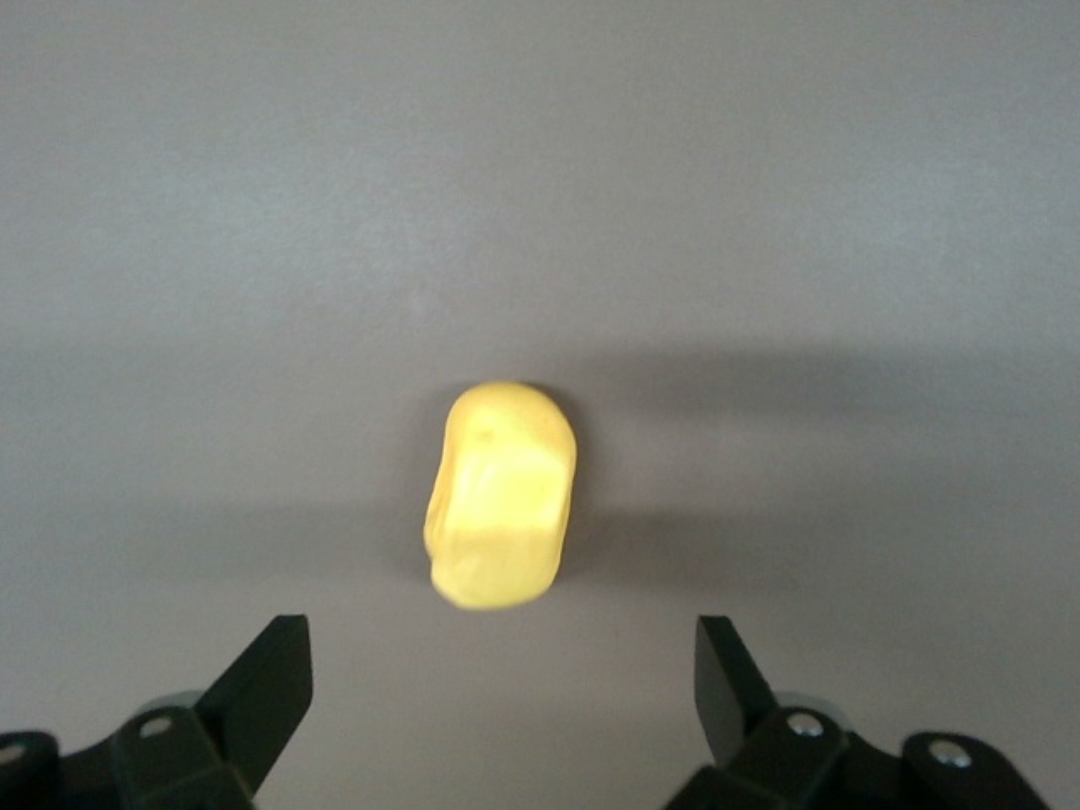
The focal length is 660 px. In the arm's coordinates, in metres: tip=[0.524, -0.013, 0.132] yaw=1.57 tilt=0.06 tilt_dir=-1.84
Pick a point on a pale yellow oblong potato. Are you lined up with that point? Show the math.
Pale yellow oblong potato: at (500, 498)
Where the gripper would land: (533, 550)
Gap right in the image ≈ -0.013 m
Gap up in the image ≈ 0.022 m
Image right, in the arm's axes = (cos(yaw), sin(yaw)) = (cos(1.57), sin(1.57)) = (0.001, 1.000)
Image up, in the arm's axes = (-sin(yaw), cos(yaw)) = (-1.000, 0.001)
Move = gap right × image right + gap up × image up = -0.013 × (0.001, 1.000) + 0.022 × (-1.000, 0.001) = (-0.022, -0.013) m
Target = tip + move = (0.524, -0.013) + (-0.022, -0.013) = (0.502, -0.026) m
Length of the move = √((-0.022)² + (-0.013)²) = 0.026 m
Lined up (within 0.02 m)? 0.026 ≥ 0.02, so no
